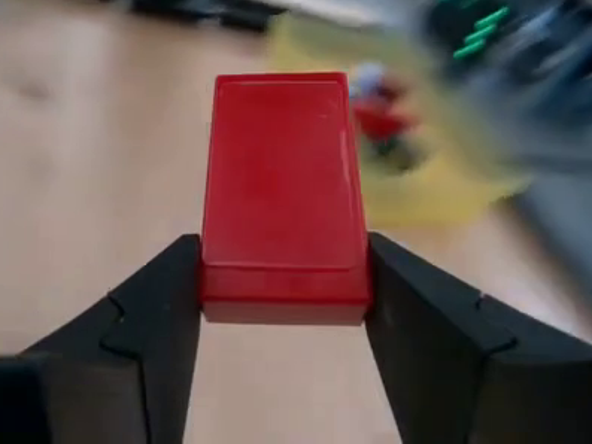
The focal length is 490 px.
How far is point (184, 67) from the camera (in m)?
0.515
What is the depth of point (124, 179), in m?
0.372
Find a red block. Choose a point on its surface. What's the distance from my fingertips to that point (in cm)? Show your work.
Where the fingertips would meet: pixel (286, 257), depth ≈ 10.9 cm
Red block: pixel (287, 274), depth ≈ 9.6 cm
Ahead = object depth − fingertip depth = 9.6 − 10.9 = -1.3 cm
Right of the fingertips ≈ -0.1 cm
Down from the fingertips ≈ 0.1 cm
Total distance = √(ahead² + right² + down²) = √((-1.3)² + (-0.1)² + 0.1²) = 1.3 cm
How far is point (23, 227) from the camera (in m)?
0.311
